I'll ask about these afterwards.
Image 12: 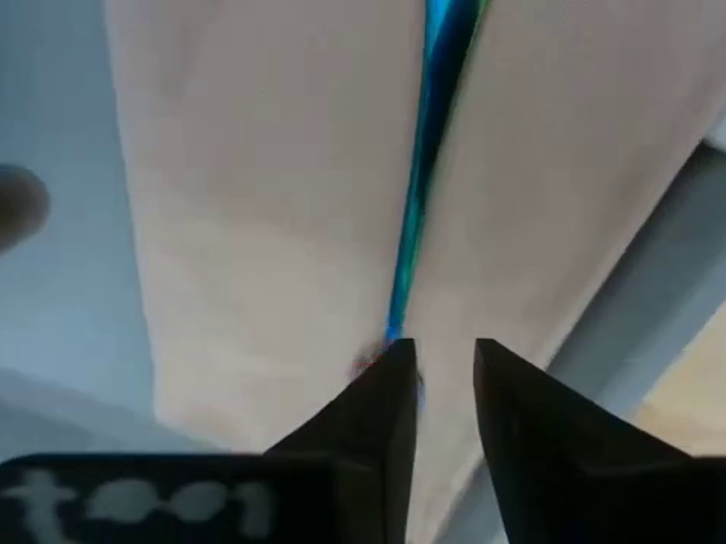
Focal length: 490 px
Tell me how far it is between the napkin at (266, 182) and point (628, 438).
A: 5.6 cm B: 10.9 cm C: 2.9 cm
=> B
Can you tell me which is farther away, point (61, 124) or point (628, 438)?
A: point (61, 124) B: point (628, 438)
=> A
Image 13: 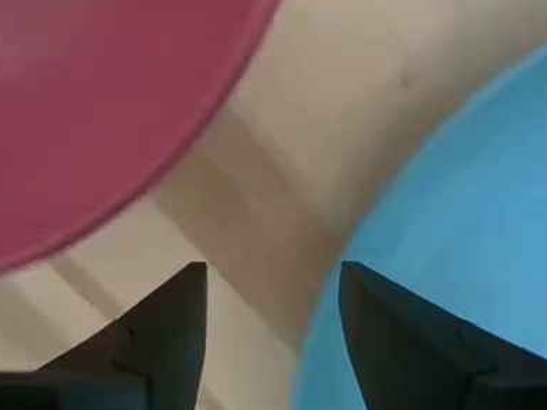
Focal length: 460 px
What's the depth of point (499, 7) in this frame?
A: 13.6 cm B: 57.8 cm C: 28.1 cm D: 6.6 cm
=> A
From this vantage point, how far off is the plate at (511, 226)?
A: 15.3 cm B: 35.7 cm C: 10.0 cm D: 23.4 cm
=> A
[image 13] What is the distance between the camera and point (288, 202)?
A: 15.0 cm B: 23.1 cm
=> A
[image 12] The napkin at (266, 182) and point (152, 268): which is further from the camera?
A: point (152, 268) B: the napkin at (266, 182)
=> A
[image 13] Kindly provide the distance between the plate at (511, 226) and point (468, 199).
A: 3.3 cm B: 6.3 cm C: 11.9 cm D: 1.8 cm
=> D
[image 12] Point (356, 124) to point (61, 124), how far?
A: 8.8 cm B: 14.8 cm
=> A
